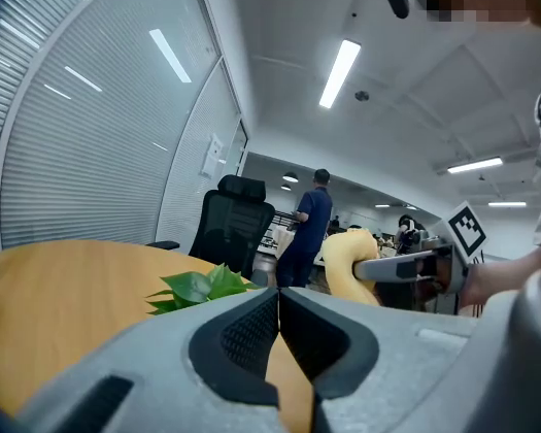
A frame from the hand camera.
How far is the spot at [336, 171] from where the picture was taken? about 127.0 in
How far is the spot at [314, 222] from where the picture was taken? about 61.7 in
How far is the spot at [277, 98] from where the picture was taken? about 117.4 in
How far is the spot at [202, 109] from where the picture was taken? about 50.0 in
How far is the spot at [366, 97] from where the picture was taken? about 60.5 in
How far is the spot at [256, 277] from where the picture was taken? about 29.3 in
